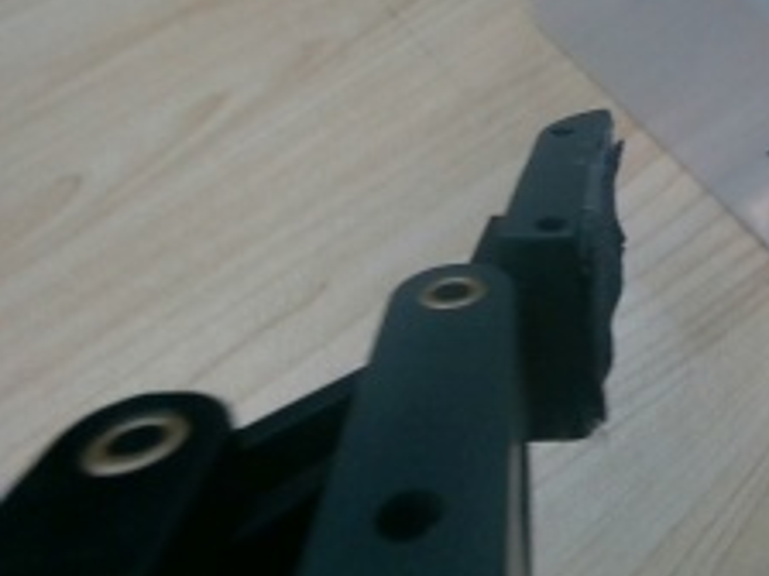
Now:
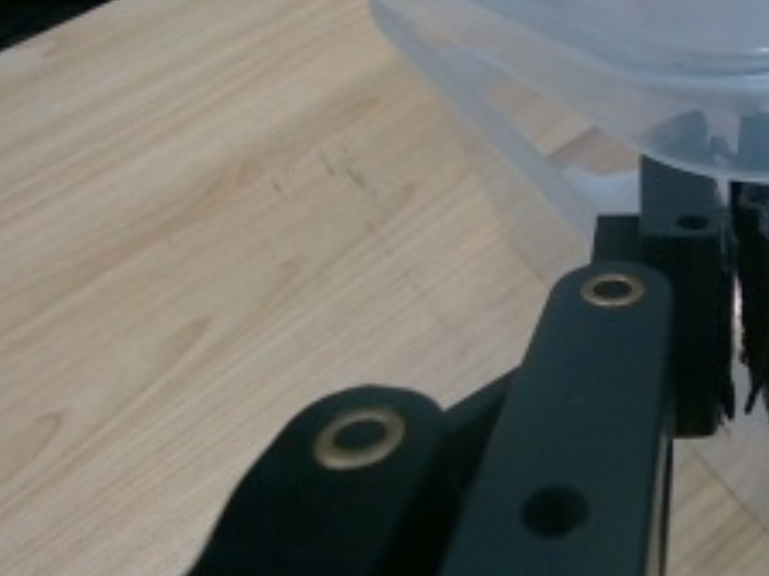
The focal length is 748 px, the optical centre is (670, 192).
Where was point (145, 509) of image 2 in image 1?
[168, 256]
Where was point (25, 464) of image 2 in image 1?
[48, 217]
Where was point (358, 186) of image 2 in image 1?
out of view
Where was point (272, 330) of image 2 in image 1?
[293, 103]
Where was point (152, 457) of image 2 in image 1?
[174, 212]
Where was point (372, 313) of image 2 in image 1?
[394, 87]
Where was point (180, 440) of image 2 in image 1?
[201, 198]
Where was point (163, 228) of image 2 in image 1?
[178, 13]
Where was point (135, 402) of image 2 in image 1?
[155, 165]
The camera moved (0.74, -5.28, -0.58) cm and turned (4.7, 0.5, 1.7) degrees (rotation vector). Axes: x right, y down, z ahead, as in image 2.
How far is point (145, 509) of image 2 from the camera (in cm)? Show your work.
In image 1: (168, 256)
Lens distortion: small
Without the rotation = (168, 256) rotated by (-4.7, -0.5, -1.7) degrees = (156, 334)
Disparity in y = 334 - 509 = -175 px
Pixels from centre = 334 - 192 = 142 px
Depth = (focal length · move down - pixels from centre · move ahead) / disparity = (748 · (-5.28) - 142 · (-0.58)) / (-175) = (-3949.44 - (-82.36)) / (-175) = -3867.08 / (-175) = 22.1 cm
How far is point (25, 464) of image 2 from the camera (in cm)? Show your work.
In image 1: (48, 217)
Lens distortion: too large to triangulate
Depth by eye ≈ 23.0 cm
